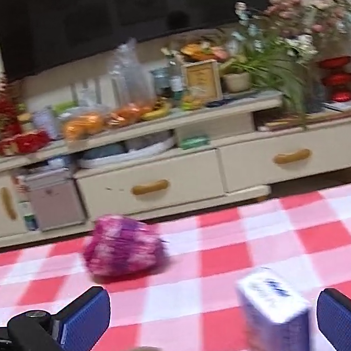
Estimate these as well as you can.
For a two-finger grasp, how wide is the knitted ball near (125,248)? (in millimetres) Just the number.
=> 88
